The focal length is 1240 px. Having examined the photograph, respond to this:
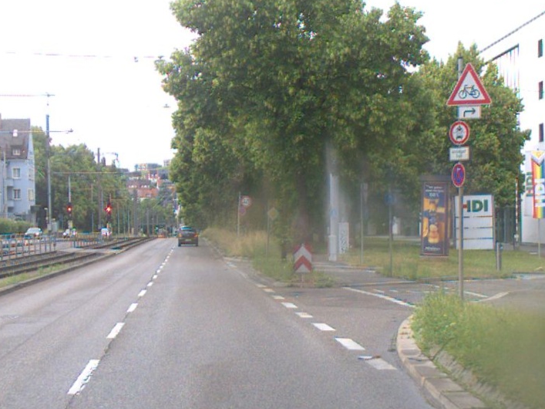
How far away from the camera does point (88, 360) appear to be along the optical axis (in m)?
14.6

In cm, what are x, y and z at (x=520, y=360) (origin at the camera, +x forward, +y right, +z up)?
(1192, 236, -142)

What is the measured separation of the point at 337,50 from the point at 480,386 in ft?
86.6

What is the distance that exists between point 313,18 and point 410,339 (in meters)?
21.8

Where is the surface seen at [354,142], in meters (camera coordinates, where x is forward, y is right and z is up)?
(37.42, 2.43, 1.77)

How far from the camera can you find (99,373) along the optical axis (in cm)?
1333

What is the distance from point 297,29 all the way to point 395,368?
23759mm

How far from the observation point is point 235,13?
3685 centimetres

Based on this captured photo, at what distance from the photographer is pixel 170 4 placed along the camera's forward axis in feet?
124

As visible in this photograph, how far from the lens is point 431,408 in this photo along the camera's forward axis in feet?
36.5

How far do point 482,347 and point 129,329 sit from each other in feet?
23.3

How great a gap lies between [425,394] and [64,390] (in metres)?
3.53

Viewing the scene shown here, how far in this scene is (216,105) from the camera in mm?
39009

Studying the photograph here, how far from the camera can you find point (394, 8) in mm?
37478

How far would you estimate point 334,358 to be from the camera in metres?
15.2

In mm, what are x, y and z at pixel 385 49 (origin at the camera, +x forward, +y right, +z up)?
(37549, 3380, 4397)

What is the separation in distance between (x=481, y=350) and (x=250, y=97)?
89.0ft

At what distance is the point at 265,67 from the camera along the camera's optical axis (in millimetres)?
37659
